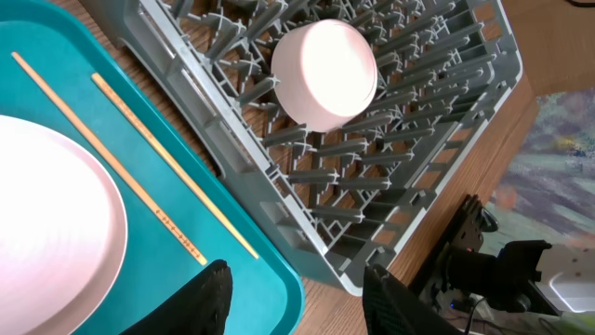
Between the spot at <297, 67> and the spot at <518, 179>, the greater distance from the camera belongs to the spot at <518, 179>.
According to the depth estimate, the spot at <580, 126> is 28 in from the camera.
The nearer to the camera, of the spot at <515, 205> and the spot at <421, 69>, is the spot at <421, 69>.
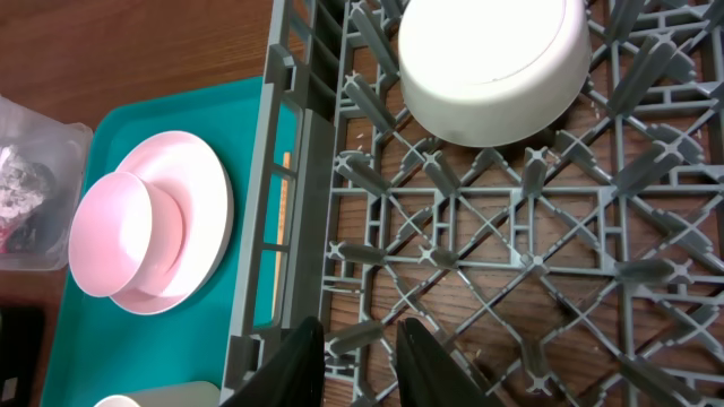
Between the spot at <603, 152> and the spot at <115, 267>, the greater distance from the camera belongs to the spot at <115, 267>.
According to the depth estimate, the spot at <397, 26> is 12 in from the camera.
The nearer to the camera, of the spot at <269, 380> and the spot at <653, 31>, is the spot at <269, 380>.
